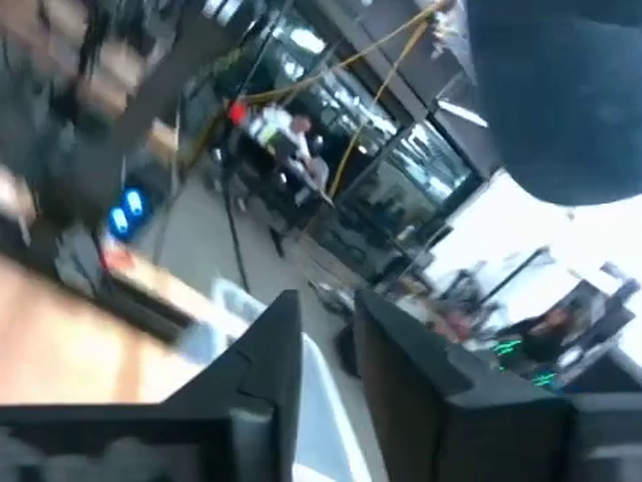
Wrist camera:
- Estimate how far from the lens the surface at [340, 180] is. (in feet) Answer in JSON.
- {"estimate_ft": 15.9}
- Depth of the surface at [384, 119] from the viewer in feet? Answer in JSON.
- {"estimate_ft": 15.4}
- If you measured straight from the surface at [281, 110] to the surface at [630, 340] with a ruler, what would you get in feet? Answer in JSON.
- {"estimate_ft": 12.6}
